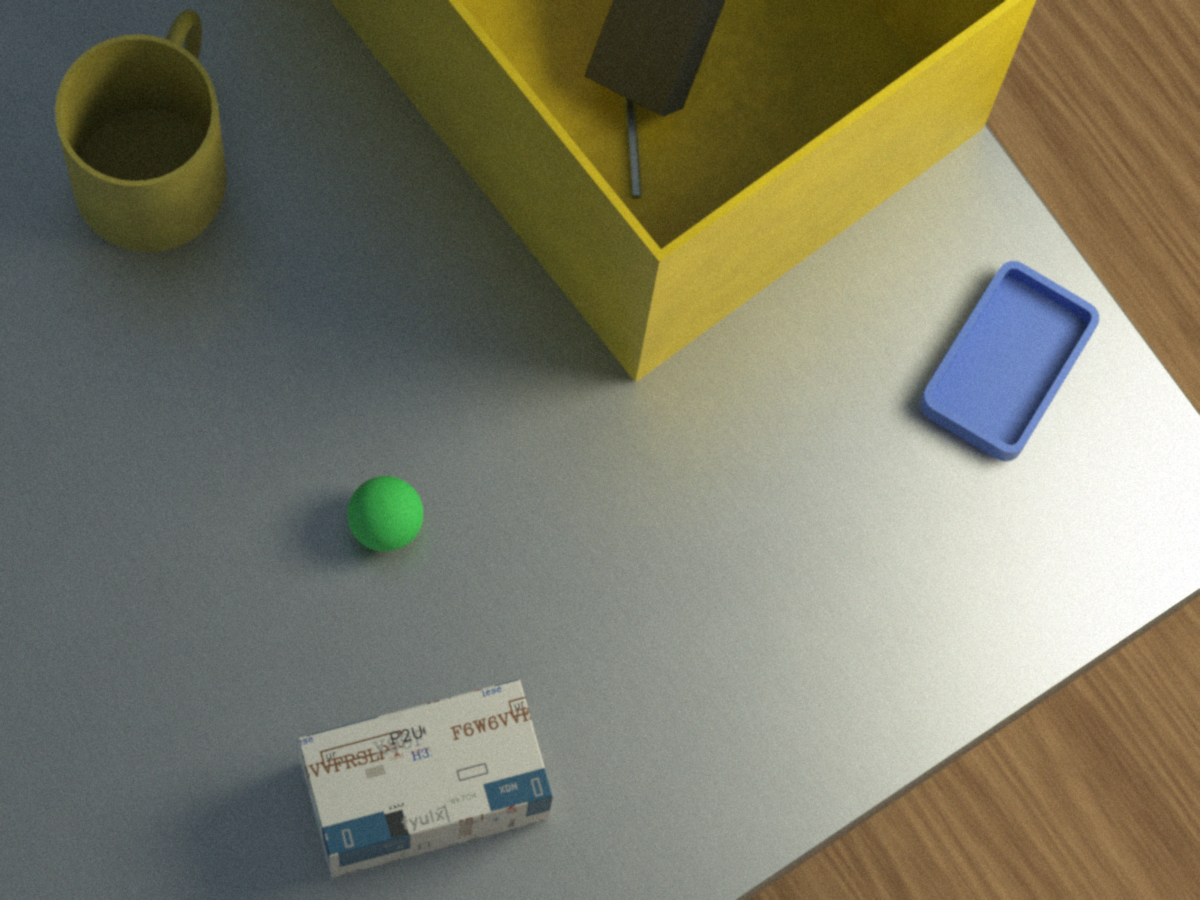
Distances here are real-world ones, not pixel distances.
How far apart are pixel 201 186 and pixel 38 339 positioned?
0.137 meters

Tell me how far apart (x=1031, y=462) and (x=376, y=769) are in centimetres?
42.7

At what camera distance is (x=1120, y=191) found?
297.7 centimetres

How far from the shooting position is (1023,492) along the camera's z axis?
2222 millimetres

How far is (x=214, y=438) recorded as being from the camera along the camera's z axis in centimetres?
220.8

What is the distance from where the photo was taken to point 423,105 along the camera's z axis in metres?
2.249

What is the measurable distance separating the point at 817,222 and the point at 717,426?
0.433ft

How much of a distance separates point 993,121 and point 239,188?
0.905m

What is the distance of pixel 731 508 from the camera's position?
7.255 ft

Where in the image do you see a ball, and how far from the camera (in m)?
(385, 513), 2.157 m

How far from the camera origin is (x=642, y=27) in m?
2.223

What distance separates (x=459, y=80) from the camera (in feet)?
7.018

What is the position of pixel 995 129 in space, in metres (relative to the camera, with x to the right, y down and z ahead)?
(0.305, -0.247, 2.986)

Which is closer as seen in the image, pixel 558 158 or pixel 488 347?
pixel 558 158

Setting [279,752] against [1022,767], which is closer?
[279,752]

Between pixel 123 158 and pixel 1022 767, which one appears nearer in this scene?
pixel 123 158

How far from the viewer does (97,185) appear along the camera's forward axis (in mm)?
2141

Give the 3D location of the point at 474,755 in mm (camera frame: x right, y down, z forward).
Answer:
(-68, 165, 2095)
